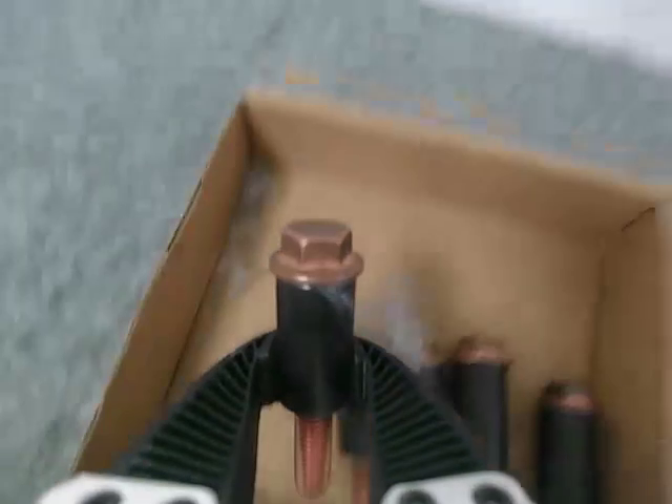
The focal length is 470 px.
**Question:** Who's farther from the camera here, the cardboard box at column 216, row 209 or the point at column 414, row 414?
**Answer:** The cardboard box at column 216, row 209

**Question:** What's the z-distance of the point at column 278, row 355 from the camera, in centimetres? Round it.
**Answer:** 12 centimetres

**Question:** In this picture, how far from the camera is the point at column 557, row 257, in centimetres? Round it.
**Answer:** 21 centimetres

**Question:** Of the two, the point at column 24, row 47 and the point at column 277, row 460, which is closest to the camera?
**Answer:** The point at column 277, row 460

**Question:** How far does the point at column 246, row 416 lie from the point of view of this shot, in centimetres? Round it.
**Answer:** 9 centimetres

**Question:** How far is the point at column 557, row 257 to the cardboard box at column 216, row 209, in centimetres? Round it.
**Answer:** 15 centimetres

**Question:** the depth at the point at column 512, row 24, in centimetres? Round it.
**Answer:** 27 centimetres

